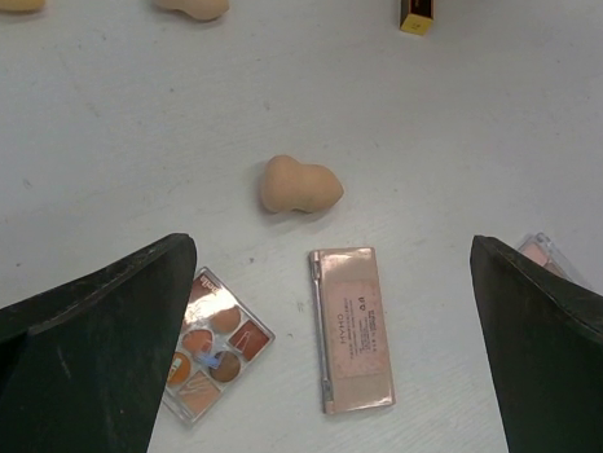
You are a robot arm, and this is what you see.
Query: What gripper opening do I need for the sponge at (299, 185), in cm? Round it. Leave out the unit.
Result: 3
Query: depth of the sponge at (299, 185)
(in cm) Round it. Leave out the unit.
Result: 33
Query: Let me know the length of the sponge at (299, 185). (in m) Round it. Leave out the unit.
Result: 0.06
